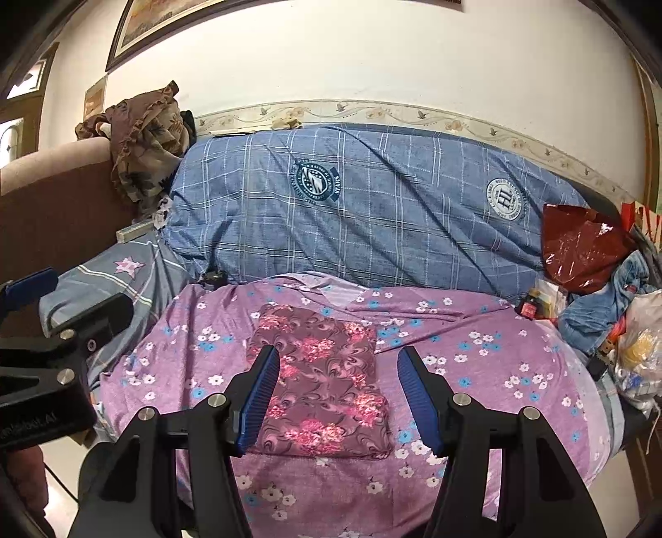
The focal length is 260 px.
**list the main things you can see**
A covered sofa with a floral sheet and a patterned cushion or folded cloth, a brown armrest with clothes piled on it, plastic bags, a framed picture and black gripper fingers with blue pads.

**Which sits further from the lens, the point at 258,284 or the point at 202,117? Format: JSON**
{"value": "point at 202,117"}

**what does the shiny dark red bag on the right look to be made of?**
It looks like thin, crinkly plastic.

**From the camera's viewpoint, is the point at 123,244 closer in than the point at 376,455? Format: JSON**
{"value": false}

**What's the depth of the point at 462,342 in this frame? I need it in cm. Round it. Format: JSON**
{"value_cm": 47}

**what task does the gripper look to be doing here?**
probably tidying or folding fabric on a sofa

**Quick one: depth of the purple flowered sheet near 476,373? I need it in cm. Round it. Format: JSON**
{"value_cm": 39}

